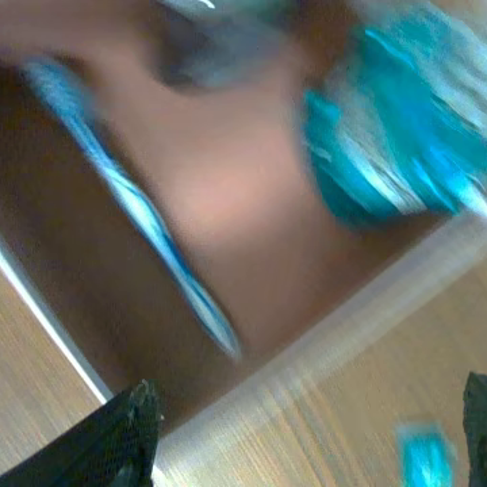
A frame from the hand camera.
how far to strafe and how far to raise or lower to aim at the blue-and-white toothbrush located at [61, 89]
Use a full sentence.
To line the gripper up with the blue-and-white toothbrush located at [61, 89], it should move 0.134 m to the left and 0.047 m up.
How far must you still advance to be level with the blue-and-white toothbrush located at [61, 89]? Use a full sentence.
The axial distance from the jaws to the blue-and-white toothbrush located at [61, 89] is 0.187 m.
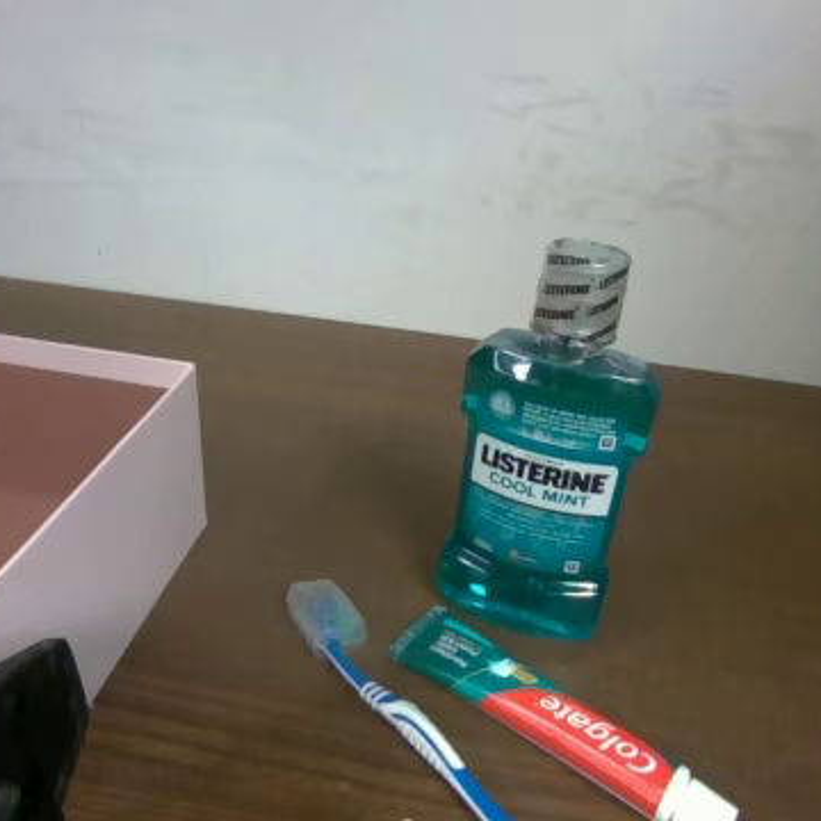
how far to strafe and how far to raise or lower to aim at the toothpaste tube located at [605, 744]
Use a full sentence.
To line the gripper up with the toothpaste tube located at [605, 744], it should move 0.060 m to the right and 0.152 m down.
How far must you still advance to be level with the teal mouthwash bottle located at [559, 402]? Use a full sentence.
The axial distance from the jaws to the teal mouthwash bottle located at [559, 402] is 0.183 m.
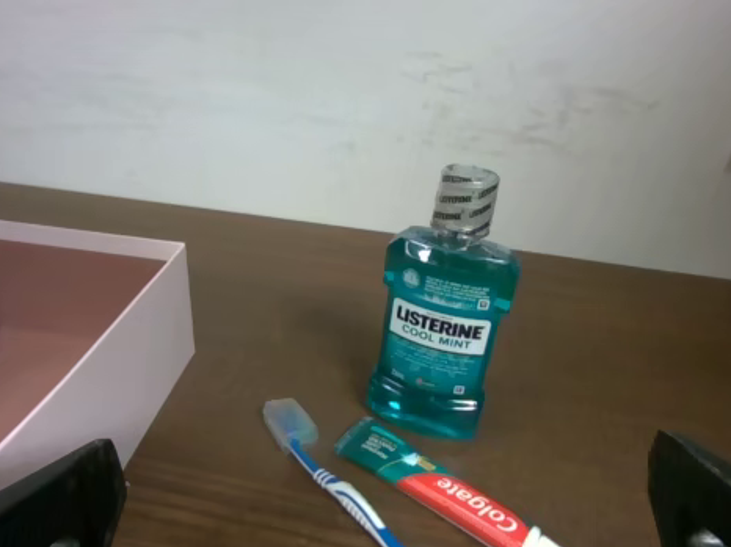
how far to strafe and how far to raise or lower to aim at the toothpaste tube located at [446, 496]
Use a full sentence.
To line the gripper up with the toothpaste tube located at [446, 496], it should move 0.042 m to the right and 0.151 m down.
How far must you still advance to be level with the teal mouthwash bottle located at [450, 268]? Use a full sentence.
The axial distance from the jaws to the teal mouthwash bottle located at [450, 268] is 0.183 m.
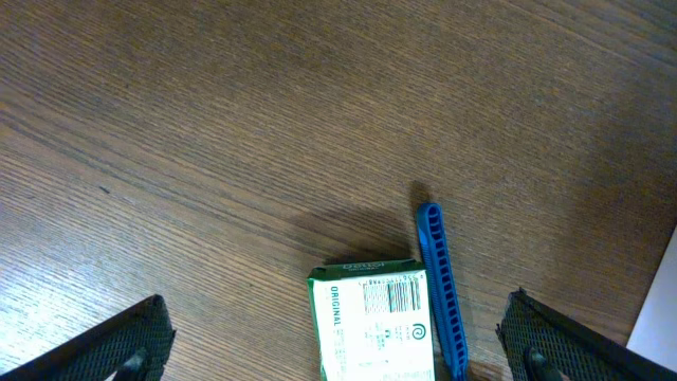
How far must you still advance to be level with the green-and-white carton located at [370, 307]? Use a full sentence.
The axial distance from the jaws to the green-and-white carton located at [370, 307] is 0.045 m.
